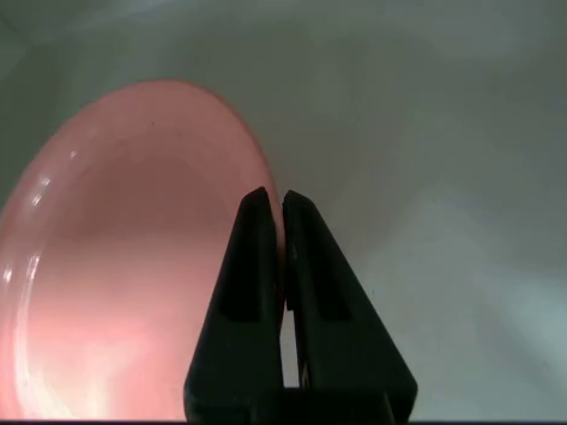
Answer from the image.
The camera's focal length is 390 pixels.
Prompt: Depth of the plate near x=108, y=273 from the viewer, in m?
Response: The camera is 0.162 m from the plate near x=108, y=273.

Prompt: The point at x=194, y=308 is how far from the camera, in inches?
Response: Maybe 5.6 in.

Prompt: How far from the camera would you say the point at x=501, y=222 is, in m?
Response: 0.161 m or so.

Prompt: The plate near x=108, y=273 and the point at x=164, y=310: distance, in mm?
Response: approx 34 mm

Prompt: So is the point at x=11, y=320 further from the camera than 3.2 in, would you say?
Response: Yes.

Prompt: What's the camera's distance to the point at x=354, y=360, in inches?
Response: Maybe 2.8 in.

